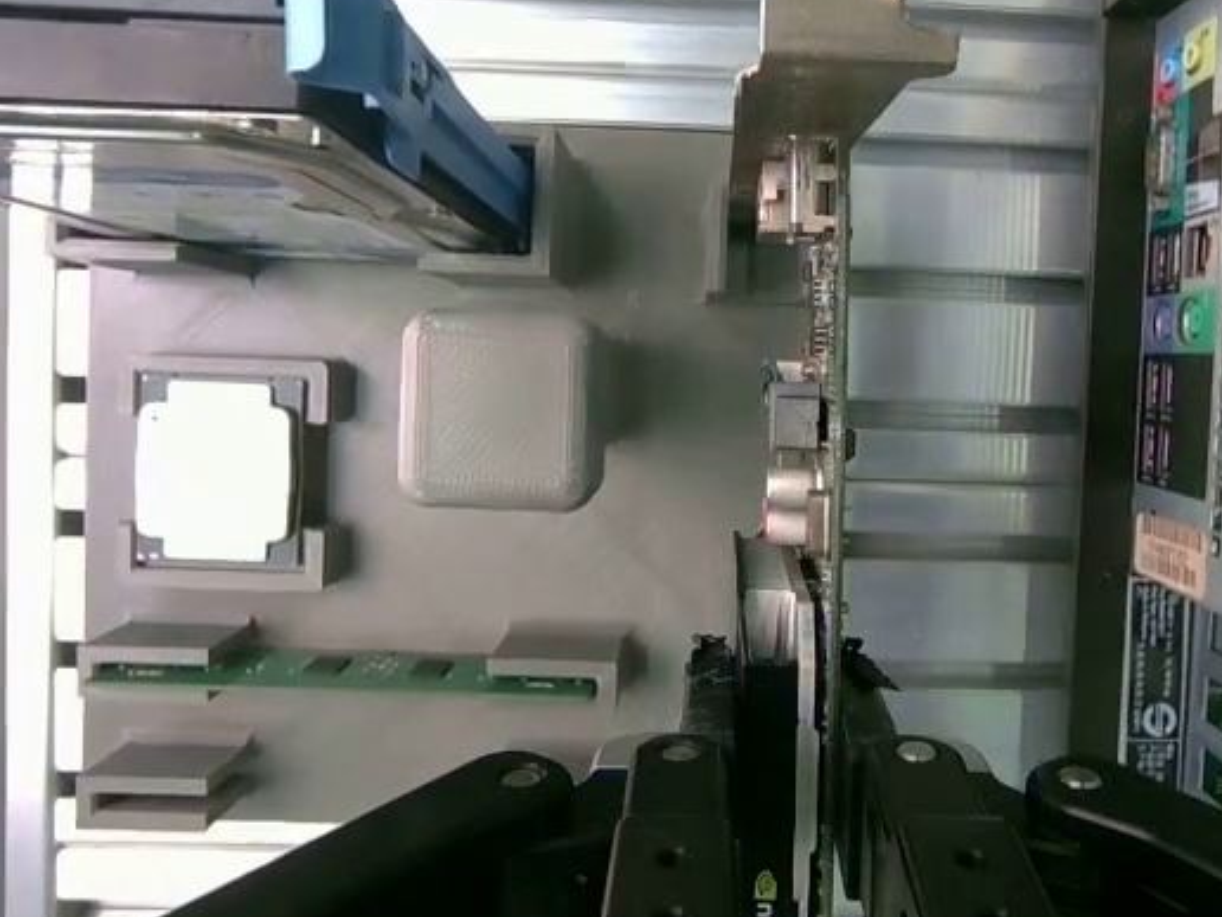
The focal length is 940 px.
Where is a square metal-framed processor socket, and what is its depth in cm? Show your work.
Location: (230, 430)
Edges: (229, 589), (232, 359)
Span in the image = √((232 − 229)² + (589 − 359)²) = 230 px
Physical span ≈ 6.5 cm
Depth = focal length × physical span / span in the image = 940 × 6.5 / 230 = 26.6 cm
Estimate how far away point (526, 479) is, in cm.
13.4
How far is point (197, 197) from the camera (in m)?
0.18
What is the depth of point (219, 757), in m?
0.26
